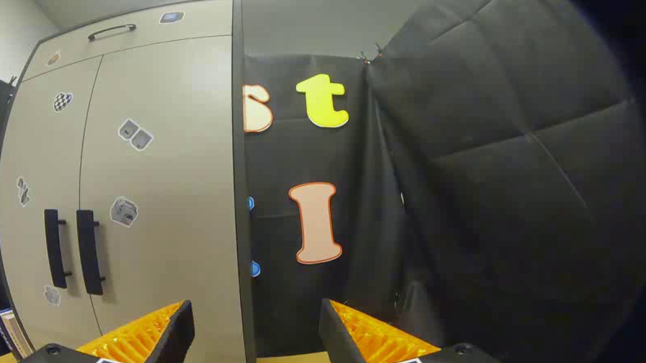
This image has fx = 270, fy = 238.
Tell me how far into the scene the spot at column 421, row 264 sits, measured from the camera.
[1] 32 centimeters
[2] 86 centimeters
[3] 52 centimeters
2

Tell me how far into the scene the spot at column 210, row 112 sits, measured from the camera.
[1] 74 centimeters
[2] 34 centimeters
[3] 16 centimeters
2

Tell me how far into the scene the spot at column 451, row 137 sits, measured from the camera.
[1] 109 centimeters
[2] 69 centimeters
[3] 172 centimeters
2

Tell me how far into the scene the spot at column 323, row 235 sits, measured from the camera.
[1] 374 centimeters
[2] 98 centimeters
[3] 731 centimeters
[4] 192 centimeters
2

Tell me how far into the scene the spot at column 88, row 164 sits, measured from the camera.
[1] 3 centimeters
[2] 13 centimeters
[3] 6 centimeters
[4] 28 centimeters
4

Tell me how far into the scene the spot at column 207, row 140 sits, measured from the camera.
[1] 8 centimeters
[2] 13 centimeters
[3] 21 centimeters
[4] 33 centimeters
4

What depth would a depth sensor at the camera report for the spot at column 77, row 252?
[1] 104 centimeters
[2] 51 centimeters
[3] 212 centimeters
[4] 25 centimeters
4

